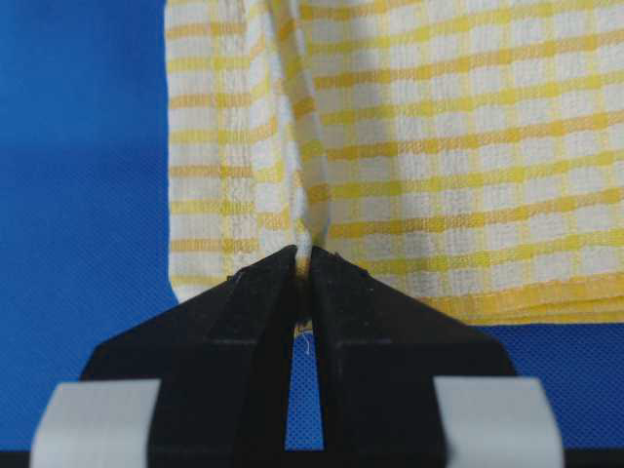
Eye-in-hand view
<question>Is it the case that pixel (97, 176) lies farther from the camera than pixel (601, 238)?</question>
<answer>Yep</answer>
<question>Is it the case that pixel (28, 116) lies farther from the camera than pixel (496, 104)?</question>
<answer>Yep</answer>
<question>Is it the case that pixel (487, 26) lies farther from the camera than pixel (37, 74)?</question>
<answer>Nope</answer>
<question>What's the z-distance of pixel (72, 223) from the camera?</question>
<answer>Approximately 8.7 inches</answer>
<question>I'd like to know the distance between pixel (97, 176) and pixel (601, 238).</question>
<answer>Approximately 6.6 inches</answer>
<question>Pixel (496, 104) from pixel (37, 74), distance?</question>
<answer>Approximately 6.5 inches</answer>
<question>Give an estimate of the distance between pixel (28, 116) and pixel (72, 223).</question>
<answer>Approximately 1.8 inches</answer>
